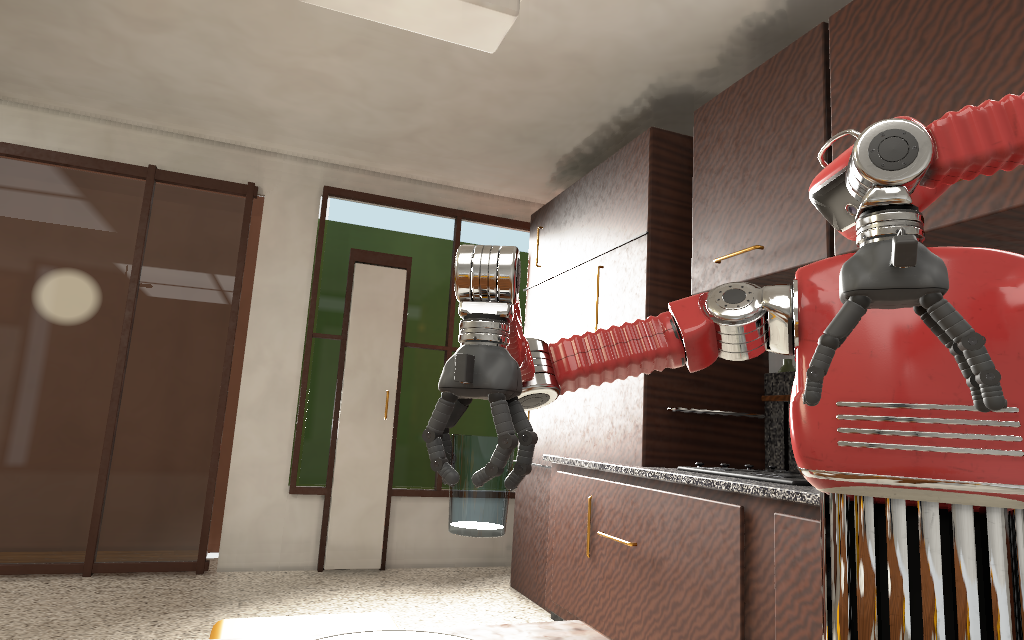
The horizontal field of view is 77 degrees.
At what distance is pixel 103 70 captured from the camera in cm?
386.4

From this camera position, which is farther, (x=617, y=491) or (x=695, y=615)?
(x=617, y=491)

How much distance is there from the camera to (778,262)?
2559 millimetres

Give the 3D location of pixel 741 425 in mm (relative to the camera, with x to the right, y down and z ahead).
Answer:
(1192, 548, 3349)

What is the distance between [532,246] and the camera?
15.757 feet

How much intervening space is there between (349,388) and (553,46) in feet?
9.15

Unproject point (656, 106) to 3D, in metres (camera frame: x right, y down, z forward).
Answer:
(0.874, -1.292, 3.901)

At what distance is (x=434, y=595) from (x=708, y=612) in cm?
218.7

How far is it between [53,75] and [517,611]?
4.33 m

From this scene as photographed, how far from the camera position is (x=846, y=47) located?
2362 mm

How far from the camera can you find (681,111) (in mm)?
3943

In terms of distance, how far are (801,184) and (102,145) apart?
4.50 m

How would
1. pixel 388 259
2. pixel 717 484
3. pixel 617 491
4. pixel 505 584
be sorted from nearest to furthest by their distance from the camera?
pixel 717 484, pixel 617 491, pixel 505 584, pixel 388 259

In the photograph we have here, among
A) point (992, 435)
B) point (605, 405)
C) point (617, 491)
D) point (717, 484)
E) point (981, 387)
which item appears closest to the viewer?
point (981, 387)

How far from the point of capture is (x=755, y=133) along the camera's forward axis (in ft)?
9.10

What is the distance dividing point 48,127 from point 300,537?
331.3 cm

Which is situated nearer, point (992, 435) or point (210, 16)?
point (992, 435)

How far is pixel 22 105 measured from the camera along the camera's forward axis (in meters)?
4.35

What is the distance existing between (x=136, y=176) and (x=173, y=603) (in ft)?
9.29

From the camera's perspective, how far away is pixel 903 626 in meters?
0.83

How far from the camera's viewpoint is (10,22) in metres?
3.43

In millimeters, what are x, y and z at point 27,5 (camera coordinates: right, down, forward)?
(-2459, -1596, 3273)
